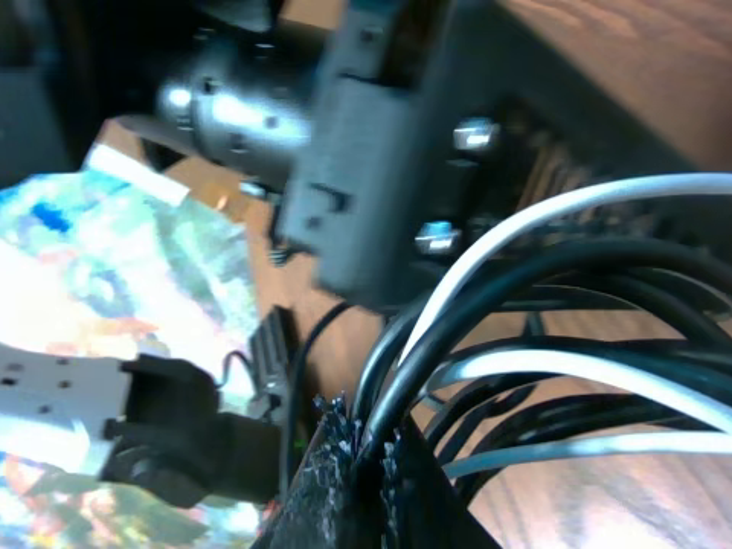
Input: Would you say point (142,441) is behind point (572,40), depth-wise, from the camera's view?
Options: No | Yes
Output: No
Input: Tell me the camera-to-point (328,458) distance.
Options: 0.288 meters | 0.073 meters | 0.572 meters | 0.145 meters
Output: 0.073 meters
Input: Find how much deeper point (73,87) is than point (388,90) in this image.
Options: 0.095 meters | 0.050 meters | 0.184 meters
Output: 0.050 meters
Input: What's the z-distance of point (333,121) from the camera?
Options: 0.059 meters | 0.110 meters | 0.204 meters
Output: 0.110 meters
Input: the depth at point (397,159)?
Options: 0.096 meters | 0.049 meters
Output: 0.096 meters
